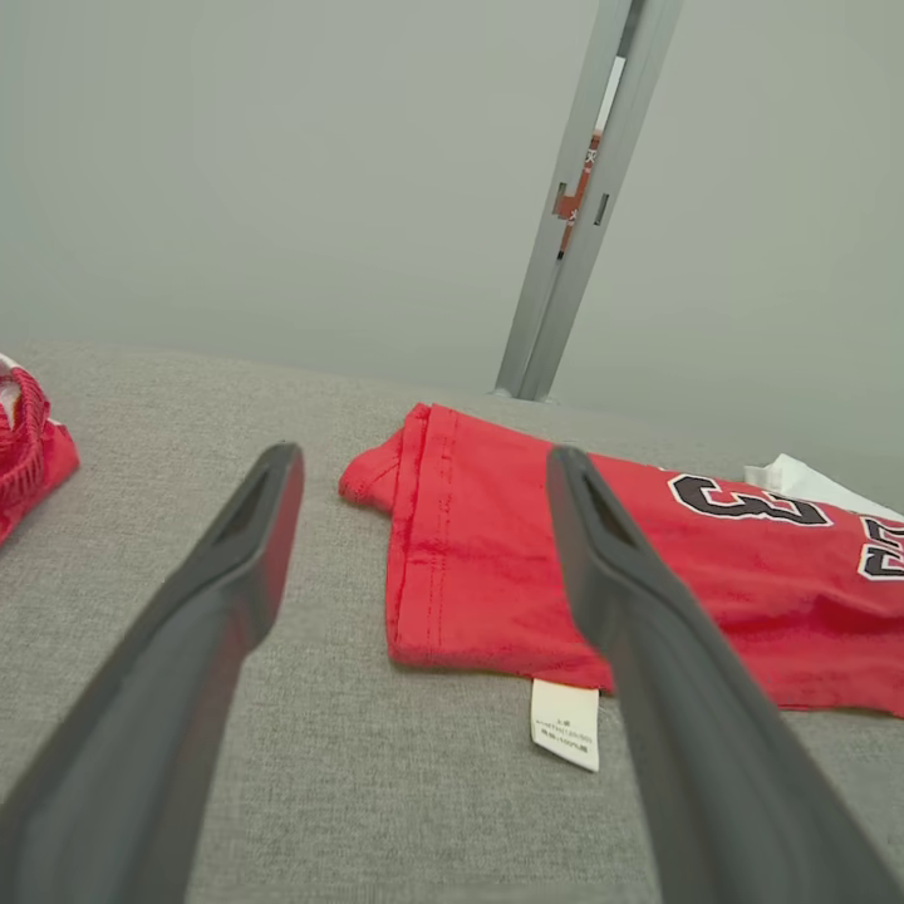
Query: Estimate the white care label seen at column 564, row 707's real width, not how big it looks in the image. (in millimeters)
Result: approx. 26 millimeters
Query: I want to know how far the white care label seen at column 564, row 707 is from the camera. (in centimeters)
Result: approx. 23.4 centimeters
